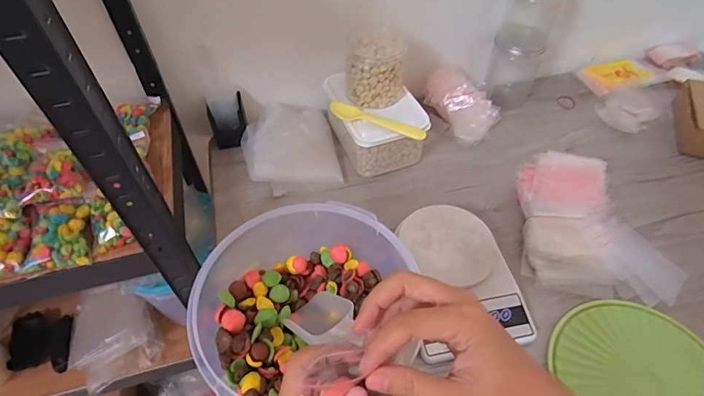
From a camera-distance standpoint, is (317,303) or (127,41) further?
(127,41)

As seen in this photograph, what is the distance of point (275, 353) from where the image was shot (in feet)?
1.362

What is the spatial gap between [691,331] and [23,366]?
1.082 meters

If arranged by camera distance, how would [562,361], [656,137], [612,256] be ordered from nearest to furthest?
1. [562,361]
2. [612,256]
3. [656,137]

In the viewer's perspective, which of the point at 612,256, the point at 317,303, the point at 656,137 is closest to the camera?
the point at 317,303

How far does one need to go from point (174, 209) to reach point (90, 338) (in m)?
0.391

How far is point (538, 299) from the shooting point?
1.877ft

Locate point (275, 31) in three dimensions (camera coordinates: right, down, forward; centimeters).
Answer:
(-12.9, -28.3, 71.4)

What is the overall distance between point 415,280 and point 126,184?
1.068 feet

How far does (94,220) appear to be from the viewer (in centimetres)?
52.6

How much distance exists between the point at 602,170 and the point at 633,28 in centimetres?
78.6

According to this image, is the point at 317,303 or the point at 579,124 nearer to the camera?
the point at 317,303

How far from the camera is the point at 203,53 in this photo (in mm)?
697

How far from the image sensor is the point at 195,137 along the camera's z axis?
79.1cm

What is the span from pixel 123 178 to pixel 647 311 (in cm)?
65.5

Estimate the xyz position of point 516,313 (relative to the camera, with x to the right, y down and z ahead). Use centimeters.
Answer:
(21.4, 15.0, 54.8)

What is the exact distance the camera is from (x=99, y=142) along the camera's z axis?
1.264ft

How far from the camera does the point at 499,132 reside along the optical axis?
80.1 cm

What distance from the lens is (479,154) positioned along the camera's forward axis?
76.6 cm

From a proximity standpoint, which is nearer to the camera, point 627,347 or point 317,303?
point 317,303

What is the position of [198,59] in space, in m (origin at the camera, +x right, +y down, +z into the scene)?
(-0.256, -0.231, 0.699)

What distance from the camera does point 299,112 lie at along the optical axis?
0.799 meters

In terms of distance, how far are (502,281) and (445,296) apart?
35.8cm
